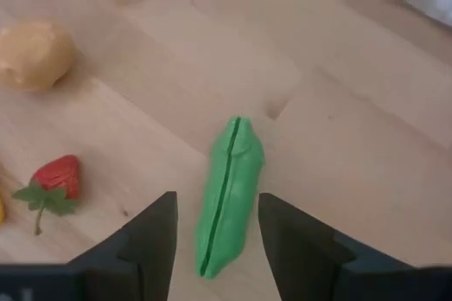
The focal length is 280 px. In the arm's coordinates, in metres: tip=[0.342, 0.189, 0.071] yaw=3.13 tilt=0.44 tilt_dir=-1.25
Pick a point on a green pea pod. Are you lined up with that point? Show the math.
Green pea pod: pixel (228, 195)
Where the gripper would land: (228, 189)
Gap right in the picture: about 0.000 m
Gap up in the picture: about -0.003 m
Picture right, in the arm's axes = (cos(yaw), sin(yaw)) = (cos(3.13), sin(3.13)) = (-1.000, 0.012)
Picture up, in the arm's axes = (-sin(yaw), cos(yaw)) = (-0.012, -1.000)
Move = gap right * picture right + gap up * picture up = 0.000 * (-1.000, 0.012) + (-0.003) * (-0.012, -1.000) = (0.000, 0.003) m
Target = tip + move = (0.342, 0.189) + (0.000, 0.003) = (0.342, 0.192) m
Length of the move = sqrt(0.000^2 + 0.003^2) = 0.003 m
Lined up (within 0.02 m)? 0.003 < 0.02, so yes
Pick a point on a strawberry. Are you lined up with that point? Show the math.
Strawberry: pixel (59, 180)
Where the gripper would land: (228, 189)
Gap right in the picture: about -0.112 m
Gap up in the picture: about 0.005 m
Picture right, in the arm's axes = (cos(yaw), sin(yaw)) = (cos(3.13), sin(3.13)) = (-1.000, 0.012)
Picture up, in the arm's axes = (-sin(yaw), cos(yaw)) = (-0.012, -1.000)
Move = gap right * picture right + gap up * picture up = -0.112 * (-1.000, 0.012) + 0.005 * (-0.012, -1.000) = (0.112, -0.006) m
Target = tip + move = (0.342, 0.189) + (0.112, -0.006) = (0.454, 0.183) m
Length of the move = sqrt(0.112^2 + (-0.006)^2) = 0.112 m
Lined up (within 0.02 m)? 0.112 >= 0.02, so no
